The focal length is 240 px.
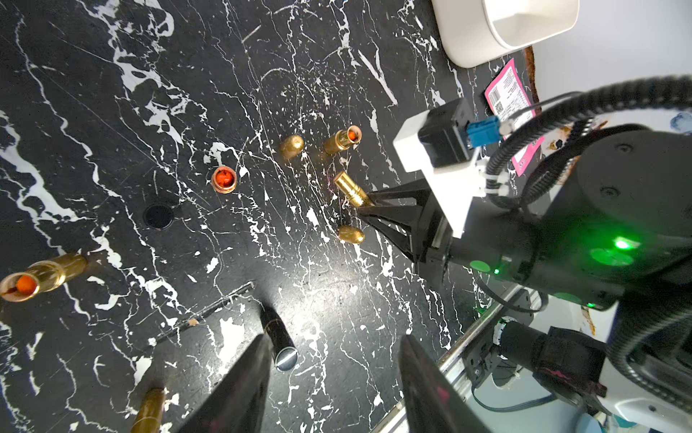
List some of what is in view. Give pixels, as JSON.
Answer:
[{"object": "black tube", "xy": [280, 342]}]

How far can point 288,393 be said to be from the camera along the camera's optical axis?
275 mm

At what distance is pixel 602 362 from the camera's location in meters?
0.31

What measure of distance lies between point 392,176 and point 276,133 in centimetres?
16.1

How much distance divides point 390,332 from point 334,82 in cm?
31.5

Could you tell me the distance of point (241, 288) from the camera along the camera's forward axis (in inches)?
9.79

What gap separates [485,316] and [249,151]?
463 millimetres

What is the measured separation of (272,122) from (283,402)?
0.954 feet

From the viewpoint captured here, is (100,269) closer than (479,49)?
Yes

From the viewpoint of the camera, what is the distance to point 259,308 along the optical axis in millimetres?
258

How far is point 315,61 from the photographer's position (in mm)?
276

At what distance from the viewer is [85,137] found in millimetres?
193

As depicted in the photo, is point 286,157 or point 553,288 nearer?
point 553,288

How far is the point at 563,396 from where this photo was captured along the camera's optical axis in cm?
32.9

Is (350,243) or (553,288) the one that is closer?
(553,288)

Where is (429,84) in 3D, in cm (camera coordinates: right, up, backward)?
(13.3, 17.3, -35.3)

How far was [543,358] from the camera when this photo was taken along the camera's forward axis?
0.35m

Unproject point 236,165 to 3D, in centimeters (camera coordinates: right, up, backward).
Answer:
(-10.2, 4.4, -24.4)
